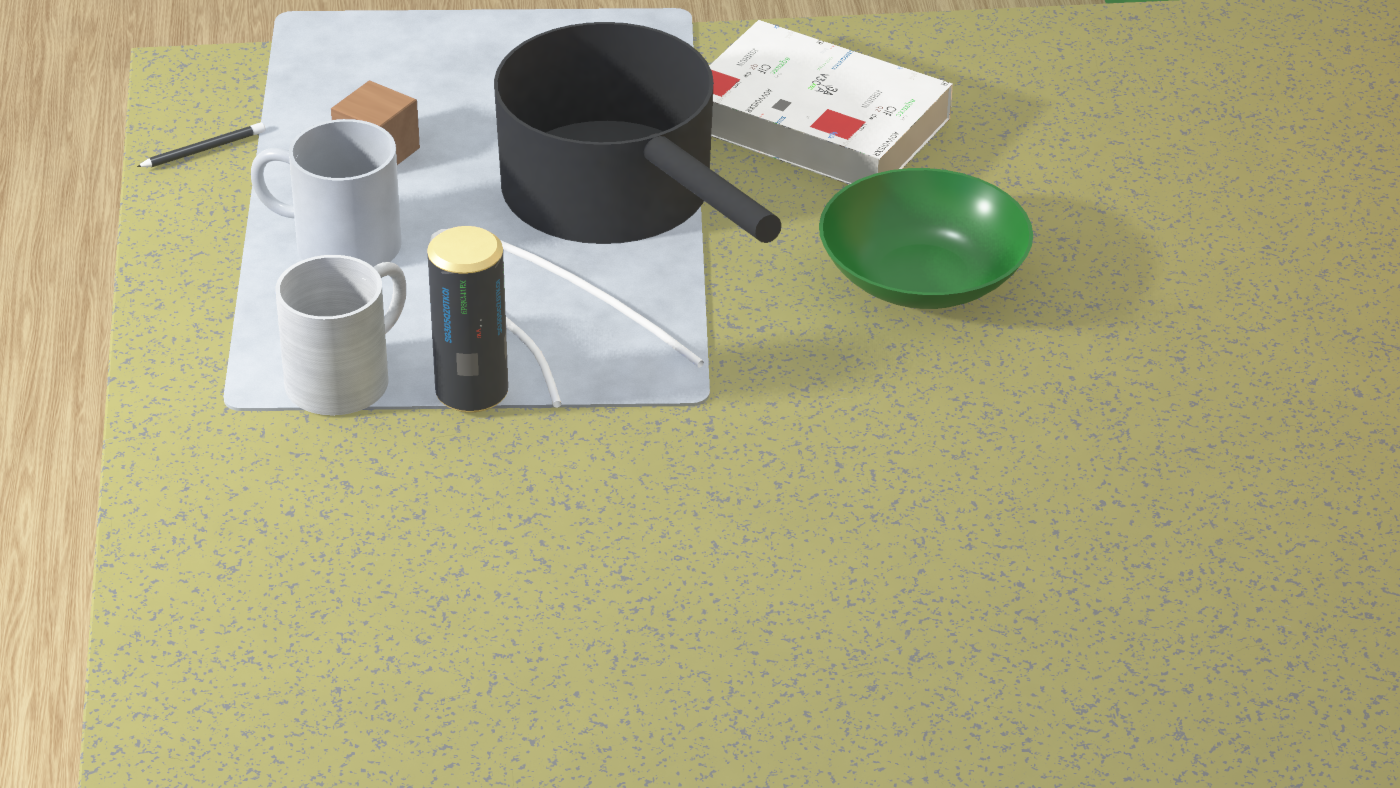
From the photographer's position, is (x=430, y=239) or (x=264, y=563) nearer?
(x=264, y=563)

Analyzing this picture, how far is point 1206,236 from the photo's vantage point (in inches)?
98.57

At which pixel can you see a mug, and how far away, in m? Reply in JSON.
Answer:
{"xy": [339, 190], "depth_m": 2.400}

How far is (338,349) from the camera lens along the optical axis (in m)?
2.28

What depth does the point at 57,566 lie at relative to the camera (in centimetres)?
323.9

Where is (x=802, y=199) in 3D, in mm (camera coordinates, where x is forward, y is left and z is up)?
(2537, -81, 153)

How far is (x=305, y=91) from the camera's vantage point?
104.06 inches

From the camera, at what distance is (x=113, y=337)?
239.4 cm

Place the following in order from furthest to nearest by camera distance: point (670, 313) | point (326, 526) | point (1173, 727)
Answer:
1. point (670, 313)
2. point (326, 526)
3. point (1173, 727)

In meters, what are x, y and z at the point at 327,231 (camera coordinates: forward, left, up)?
(2.426, 0.281, 0.122)

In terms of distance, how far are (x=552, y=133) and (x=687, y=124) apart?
182mm

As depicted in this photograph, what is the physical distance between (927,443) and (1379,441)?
325 mm

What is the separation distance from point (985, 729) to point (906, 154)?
632 mm

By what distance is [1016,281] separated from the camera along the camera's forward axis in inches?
96.72

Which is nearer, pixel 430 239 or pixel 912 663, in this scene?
pixel 912 663

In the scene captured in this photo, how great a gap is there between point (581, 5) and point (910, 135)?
1.55m

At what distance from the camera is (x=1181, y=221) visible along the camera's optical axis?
2.52m

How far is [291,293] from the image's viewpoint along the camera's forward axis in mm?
2322
